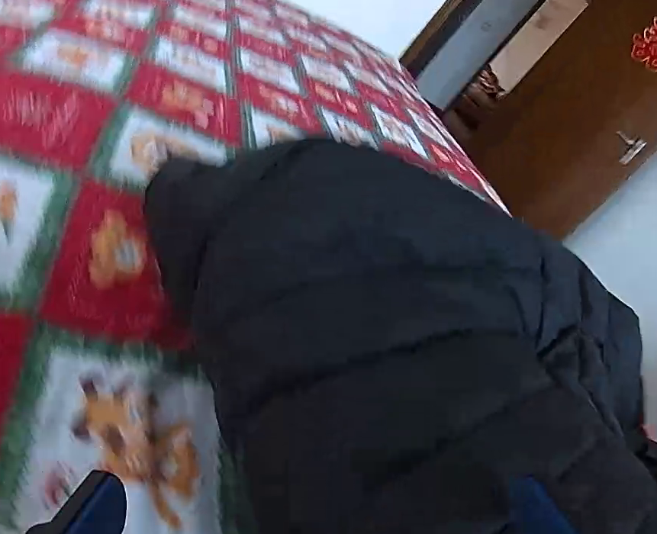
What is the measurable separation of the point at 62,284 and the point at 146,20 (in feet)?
1.345

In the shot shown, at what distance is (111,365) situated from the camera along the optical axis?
6.62 inches

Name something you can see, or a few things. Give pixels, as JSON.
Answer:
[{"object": "puffer jacket", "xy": [391, 364]}, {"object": "door", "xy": [612, 97]}]

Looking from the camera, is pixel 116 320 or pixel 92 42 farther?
pixel 92 42

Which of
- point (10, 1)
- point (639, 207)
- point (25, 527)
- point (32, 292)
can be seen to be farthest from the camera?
point (639, 207)

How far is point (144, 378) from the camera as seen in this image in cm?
17.2

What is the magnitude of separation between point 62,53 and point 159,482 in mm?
351

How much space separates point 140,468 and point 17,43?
0.359 meters

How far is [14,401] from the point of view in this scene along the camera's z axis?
0.134 m

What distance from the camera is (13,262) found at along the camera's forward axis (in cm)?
17.2

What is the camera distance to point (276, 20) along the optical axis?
2.623ft

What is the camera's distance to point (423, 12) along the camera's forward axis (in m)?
1.696

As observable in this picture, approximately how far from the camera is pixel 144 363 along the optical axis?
178 millimetres

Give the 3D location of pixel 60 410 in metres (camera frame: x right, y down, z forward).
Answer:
(-0.097, 0.048, 0.143)

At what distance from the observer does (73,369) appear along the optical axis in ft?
0.515

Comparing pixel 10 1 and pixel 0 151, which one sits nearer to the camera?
pixel 0 151

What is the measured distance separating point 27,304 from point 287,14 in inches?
36.28

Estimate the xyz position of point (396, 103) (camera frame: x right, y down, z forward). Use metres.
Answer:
(0.114, -0.281, 0.760)
